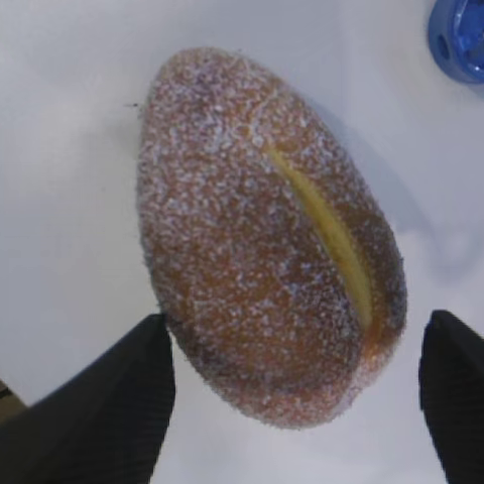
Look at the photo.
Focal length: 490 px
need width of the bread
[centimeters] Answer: 5.7
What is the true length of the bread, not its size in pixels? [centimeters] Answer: 10.2
